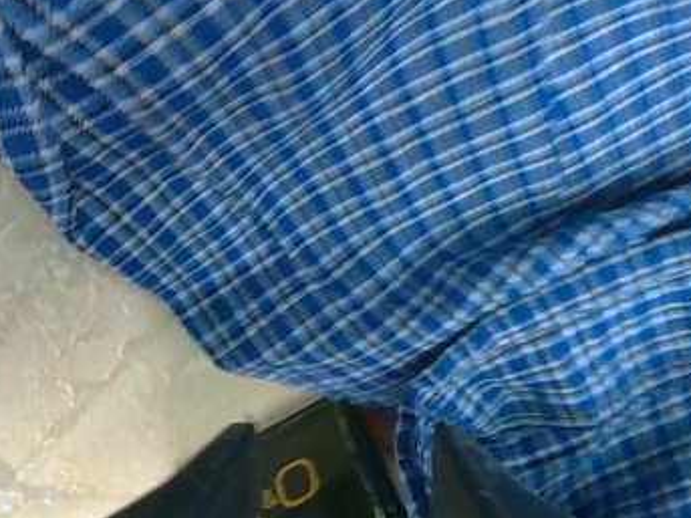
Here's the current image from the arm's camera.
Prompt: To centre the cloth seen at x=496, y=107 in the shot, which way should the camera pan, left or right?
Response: right

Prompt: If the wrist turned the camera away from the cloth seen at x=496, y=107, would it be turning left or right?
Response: left

